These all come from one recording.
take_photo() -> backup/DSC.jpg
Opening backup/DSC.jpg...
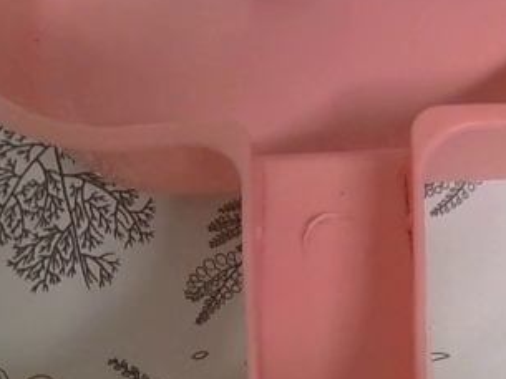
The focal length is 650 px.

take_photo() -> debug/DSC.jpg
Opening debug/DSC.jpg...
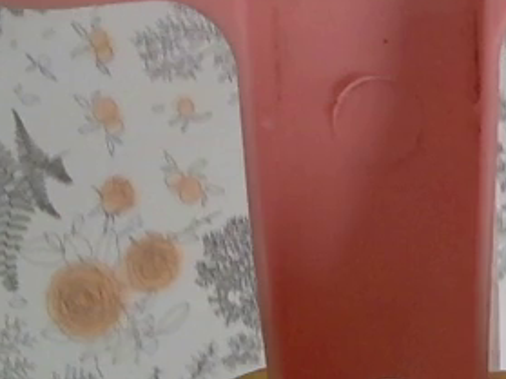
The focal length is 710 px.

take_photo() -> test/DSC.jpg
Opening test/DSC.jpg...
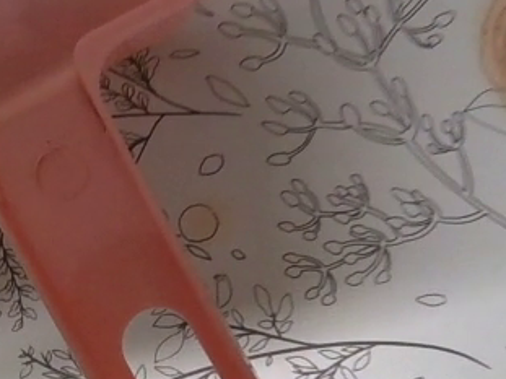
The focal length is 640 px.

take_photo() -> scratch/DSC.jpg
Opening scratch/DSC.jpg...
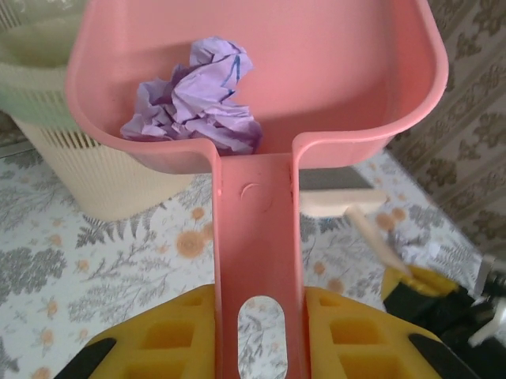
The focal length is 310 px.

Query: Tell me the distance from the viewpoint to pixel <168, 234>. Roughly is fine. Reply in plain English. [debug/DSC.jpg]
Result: It's roughly 380 mm from the lens.
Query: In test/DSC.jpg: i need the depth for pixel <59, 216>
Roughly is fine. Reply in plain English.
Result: It's 109 mm away.
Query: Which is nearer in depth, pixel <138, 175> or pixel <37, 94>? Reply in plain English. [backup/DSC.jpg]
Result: Closer: pixel <138, 175>
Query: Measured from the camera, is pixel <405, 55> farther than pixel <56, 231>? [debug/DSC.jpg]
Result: nope
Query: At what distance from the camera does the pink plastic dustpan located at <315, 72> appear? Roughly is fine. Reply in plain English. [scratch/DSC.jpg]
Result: Close to 138 mm.
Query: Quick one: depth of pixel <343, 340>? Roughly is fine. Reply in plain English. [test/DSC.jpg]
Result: 154 mm.
